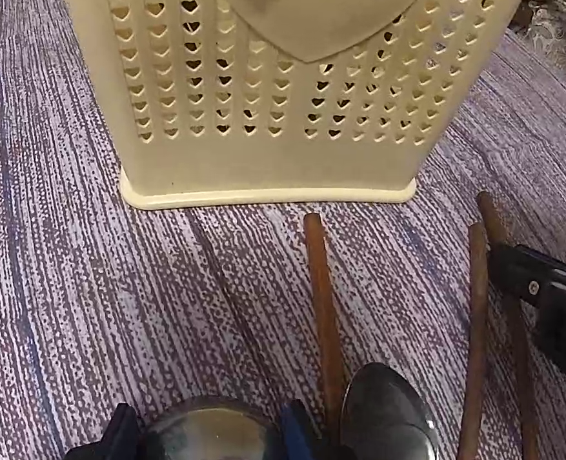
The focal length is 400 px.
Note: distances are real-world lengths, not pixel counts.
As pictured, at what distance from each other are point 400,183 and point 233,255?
0.267 feet

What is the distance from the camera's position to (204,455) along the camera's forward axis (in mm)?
96

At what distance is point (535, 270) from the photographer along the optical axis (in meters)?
0.130

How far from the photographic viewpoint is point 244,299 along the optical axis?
0.141m

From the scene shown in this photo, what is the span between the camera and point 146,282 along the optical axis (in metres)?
0.138

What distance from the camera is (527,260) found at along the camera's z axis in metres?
0.139

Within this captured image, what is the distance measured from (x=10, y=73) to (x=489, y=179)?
0.305 m

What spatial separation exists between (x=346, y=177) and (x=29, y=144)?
15.8 centimetres

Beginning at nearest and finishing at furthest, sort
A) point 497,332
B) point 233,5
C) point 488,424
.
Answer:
point 233,5
point 488,424
point 497,332

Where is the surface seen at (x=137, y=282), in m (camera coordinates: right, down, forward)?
(-0.053, 0.019, 0.138)

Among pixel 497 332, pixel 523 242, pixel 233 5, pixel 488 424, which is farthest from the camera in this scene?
pixel 523 242

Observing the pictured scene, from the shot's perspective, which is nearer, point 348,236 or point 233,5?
point 233,5

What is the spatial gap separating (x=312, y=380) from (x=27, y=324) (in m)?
0.107

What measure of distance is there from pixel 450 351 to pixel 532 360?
4.7 cm

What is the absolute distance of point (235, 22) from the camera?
0.319 feet

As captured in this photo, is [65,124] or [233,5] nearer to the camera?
[233,5]

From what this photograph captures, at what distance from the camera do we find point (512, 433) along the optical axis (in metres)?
0.127

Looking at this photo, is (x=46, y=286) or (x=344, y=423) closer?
(x=344, y=423)

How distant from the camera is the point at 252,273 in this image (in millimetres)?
148

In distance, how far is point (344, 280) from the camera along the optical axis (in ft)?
0.497

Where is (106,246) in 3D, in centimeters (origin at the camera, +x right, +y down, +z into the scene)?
(-6.9, 0.5, 14.5)

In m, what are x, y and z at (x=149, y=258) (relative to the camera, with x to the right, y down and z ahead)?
(-0.051, 0.010, 0.144)

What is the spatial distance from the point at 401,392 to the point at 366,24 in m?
0.111
